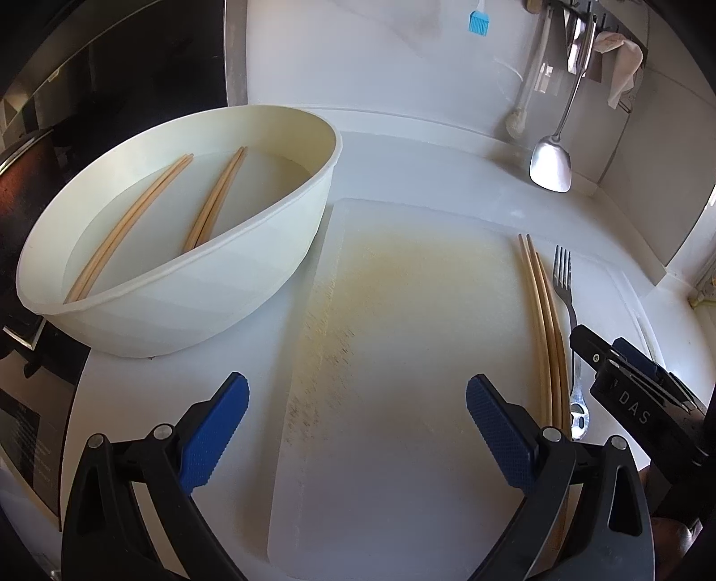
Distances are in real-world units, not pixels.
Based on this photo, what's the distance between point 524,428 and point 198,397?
A straight line from point 524,428 to point 198,397 would be 15.3 centimetres long.
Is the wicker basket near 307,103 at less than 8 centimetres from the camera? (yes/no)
I can't answer that: there isn't a wicker basket in the photo.
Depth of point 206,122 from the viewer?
The distance between the camera and point 206,122 comes out to 23.7 centimetres.
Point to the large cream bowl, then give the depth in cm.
278,250, 13.1 centimetres
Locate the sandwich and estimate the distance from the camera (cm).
The camera can't see the sandwich from here.
